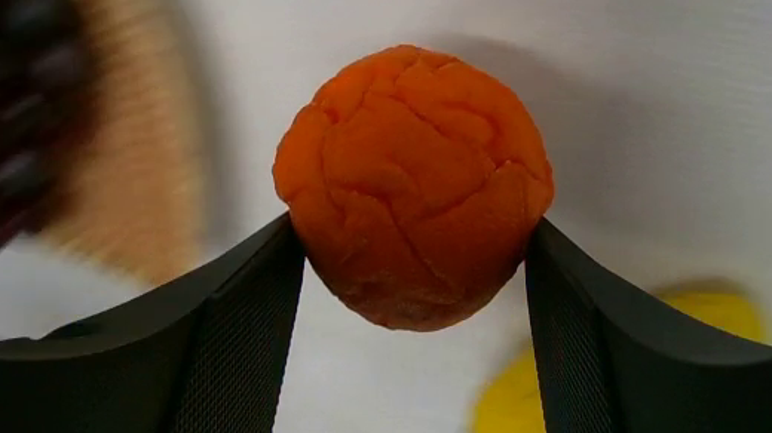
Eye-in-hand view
### Which side of the round orange plastic fruit near column 414, row 171 is the woven tan wicker basket near column 131, row 218 on in the image, left or right?
1: left
2: right
1

### quick depth q: does the round orange plastic fruit near column 414, row 171 need to go farther from the cam or closer to the cam to get to the woven tan wicker basket near column 131, row 218?
1: closer
2: farther
2

### Would the gripper, opening to 4 cm, be wide enough for the round orange plastic fruit near column 414, row 171?
1: Yes
2: No
2

